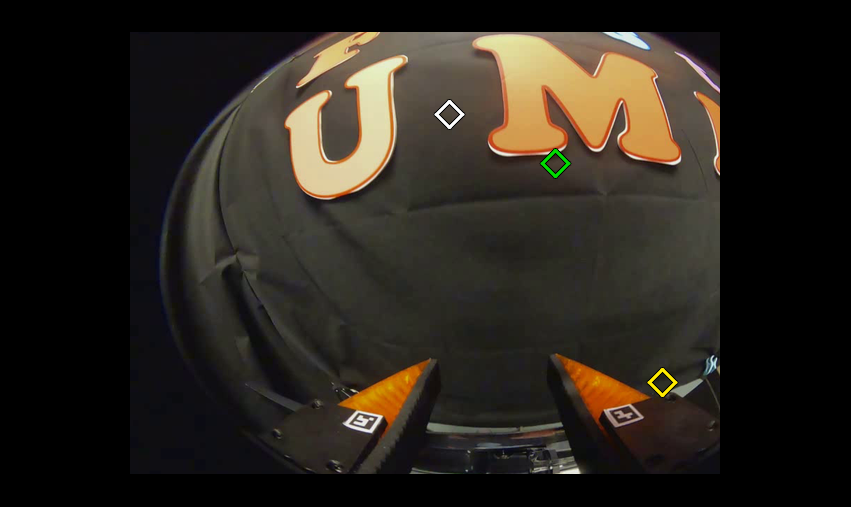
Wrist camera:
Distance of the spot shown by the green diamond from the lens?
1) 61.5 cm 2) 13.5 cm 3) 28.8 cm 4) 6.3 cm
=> 3) 28.8 cm
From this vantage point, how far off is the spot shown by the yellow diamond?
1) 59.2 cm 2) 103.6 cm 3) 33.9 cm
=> 3) 33.9 cm
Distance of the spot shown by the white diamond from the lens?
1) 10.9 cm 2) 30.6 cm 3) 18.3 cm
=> 2) 30.6 cm
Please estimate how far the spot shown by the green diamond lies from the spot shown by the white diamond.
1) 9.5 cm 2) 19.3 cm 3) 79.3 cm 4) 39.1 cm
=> 2) 19.3 cm
